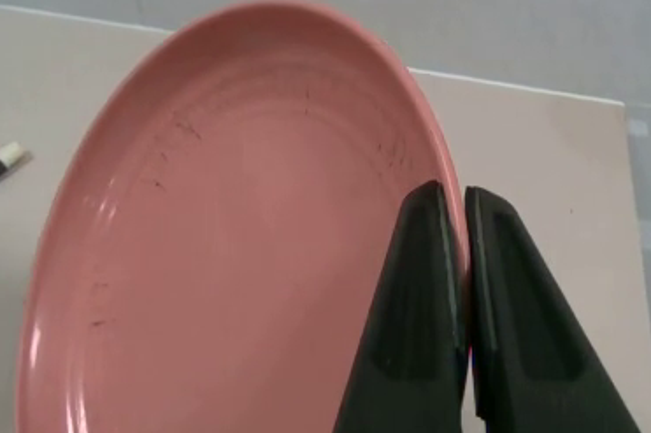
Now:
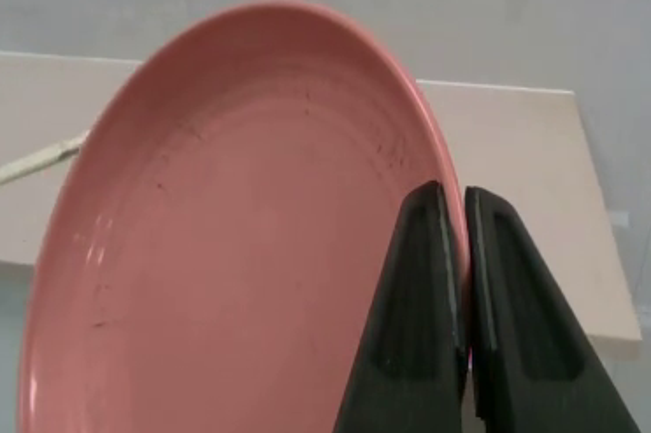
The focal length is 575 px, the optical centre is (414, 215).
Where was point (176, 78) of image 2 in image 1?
moved
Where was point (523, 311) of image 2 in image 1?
on the gripper
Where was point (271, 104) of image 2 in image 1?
moved
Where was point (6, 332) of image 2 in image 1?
out of view
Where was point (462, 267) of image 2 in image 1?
on the gripper
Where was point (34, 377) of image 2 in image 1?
moved
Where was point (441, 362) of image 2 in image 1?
on the gripper
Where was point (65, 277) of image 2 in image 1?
moved
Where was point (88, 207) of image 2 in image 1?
moved
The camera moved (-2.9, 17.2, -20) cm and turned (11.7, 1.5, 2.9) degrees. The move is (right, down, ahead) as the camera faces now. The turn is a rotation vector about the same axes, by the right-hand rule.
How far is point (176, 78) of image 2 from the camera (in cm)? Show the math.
Same point in image 1: it moved, so can't triangulate
Depth ≈ 17.4 cm
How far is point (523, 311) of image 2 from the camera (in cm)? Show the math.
Same point in image 1: it moves with the camera, so can't triangulate
Depth ≈ 9.0 cm
